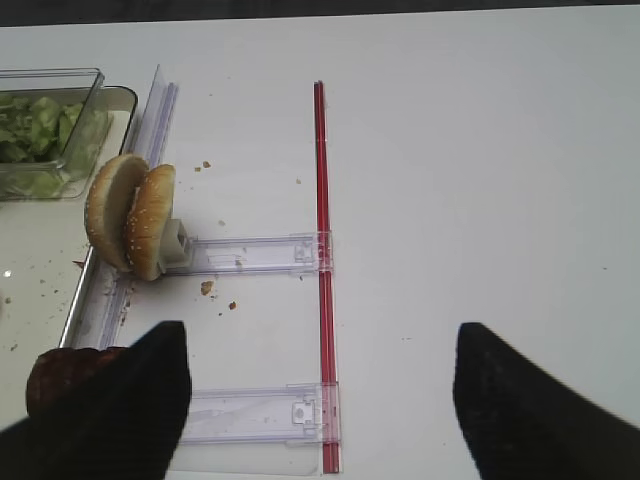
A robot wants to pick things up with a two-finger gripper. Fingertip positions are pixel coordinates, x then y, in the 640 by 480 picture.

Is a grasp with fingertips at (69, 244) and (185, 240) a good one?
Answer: Yes

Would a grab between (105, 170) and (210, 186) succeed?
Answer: Yes

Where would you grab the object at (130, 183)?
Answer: [[78, 229], [191, 202]]

